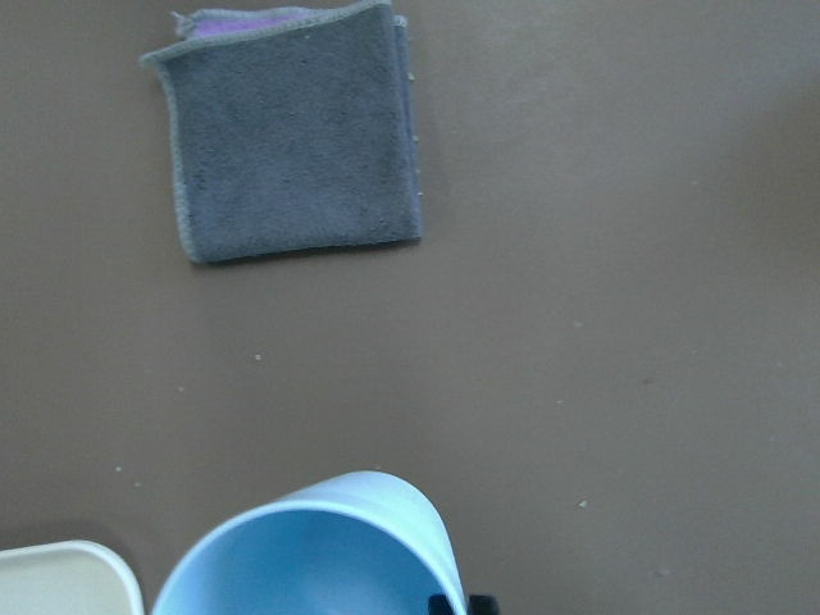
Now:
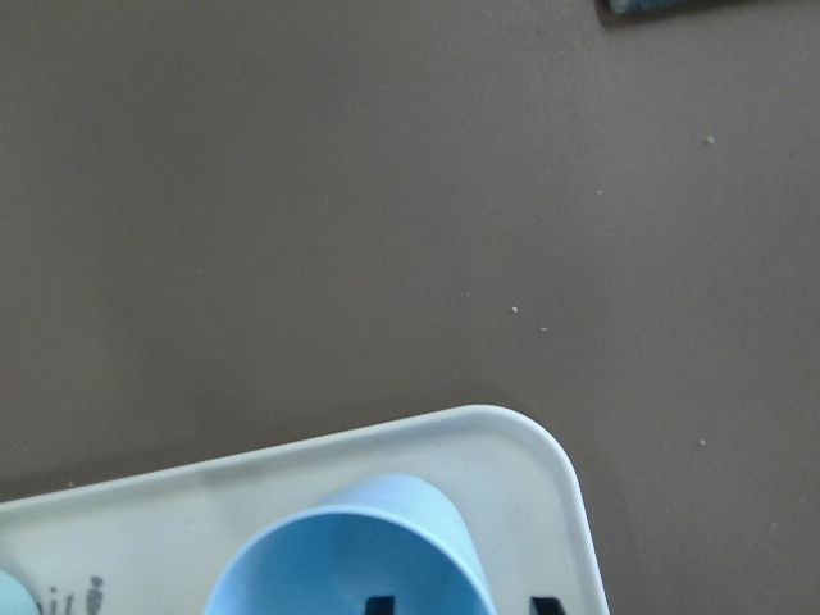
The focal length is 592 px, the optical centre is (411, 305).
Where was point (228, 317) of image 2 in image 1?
out of view
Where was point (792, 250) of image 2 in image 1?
[306, 440]
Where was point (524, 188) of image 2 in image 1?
[131, 380]
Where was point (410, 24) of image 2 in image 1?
[61, 251]
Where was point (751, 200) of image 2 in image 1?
[282, 402]
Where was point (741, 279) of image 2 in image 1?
[270, 459]
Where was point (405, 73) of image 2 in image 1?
[55, 287]
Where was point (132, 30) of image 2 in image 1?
out of view
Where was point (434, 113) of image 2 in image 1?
[74, 319]
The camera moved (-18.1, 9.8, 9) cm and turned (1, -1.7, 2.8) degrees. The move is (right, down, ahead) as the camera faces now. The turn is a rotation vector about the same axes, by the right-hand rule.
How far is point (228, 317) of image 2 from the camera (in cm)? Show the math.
Match in image 1: out of view, so can't triangulate
Depth by eye ≈ 23.9 cm
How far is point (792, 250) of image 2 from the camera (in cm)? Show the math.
Match in image 1: (306, 440)
Lens distortion: small
Corrected for the turn = (306, 440) rotated by (-1, 1.7, -2.8) degrees = (331, 455)
Disparity in x = 331 − 792 = -461 px
Pixels from centre = 331 − 411 = -80 px
Depth = (focal length × move right − pixels from centre × move ahead) / disparity = (592 × (-18.1) − (-80) × 9) / (-461) = (-10715.2 − (-720)) / (-461) = -9995.2 / (-461) = 21.7 cm
